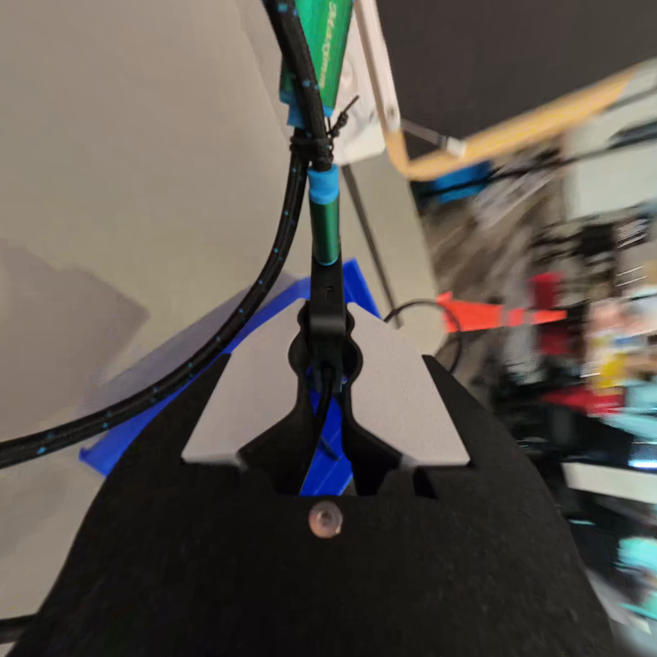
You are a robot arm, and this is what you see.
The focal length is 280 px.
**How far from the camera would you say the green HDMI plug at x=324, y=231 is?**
about 101 mm

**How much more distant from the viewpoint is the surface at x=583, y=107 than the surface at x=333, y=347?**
about 172 mm

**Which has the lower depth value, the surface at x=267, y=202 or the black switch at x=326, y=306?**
the black switch at x=326, y=306

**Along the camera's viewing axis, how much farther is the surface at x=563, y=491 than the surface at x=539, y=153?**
about 792 mm

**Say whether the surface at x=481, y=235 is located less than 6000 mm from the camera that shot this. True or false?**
true

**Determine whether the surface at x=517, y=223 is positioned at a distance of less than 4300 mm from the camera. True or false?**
true

